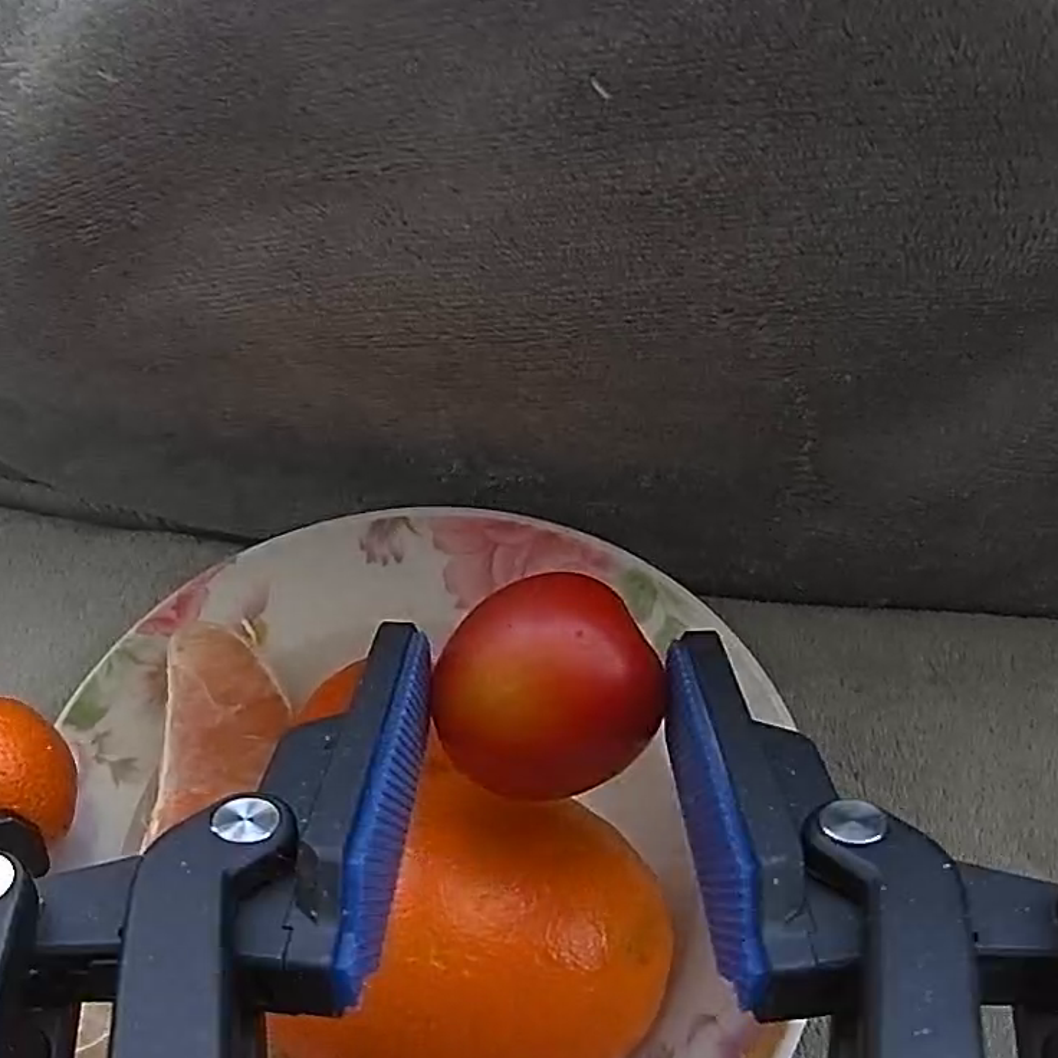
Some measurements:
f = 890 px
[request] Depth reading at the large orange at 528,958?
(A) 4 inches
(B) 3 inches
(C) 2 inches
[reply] (A)
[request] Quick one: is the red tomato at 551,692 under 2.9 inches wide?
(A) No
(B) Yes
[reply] (B)
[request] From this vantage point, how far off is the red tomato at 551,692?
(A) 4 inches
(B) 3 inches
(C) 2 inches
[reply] (A)
